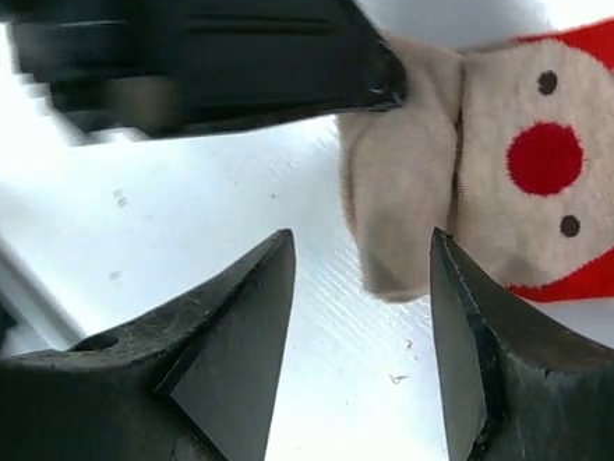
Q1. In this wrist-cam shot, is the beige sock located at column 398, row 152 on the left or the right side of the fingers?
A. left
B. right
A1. B

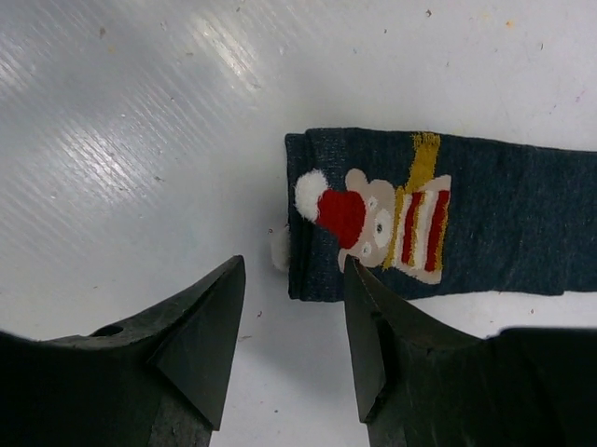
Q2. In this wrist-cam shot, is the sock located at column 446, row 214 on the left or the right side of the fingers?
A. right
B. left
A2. A

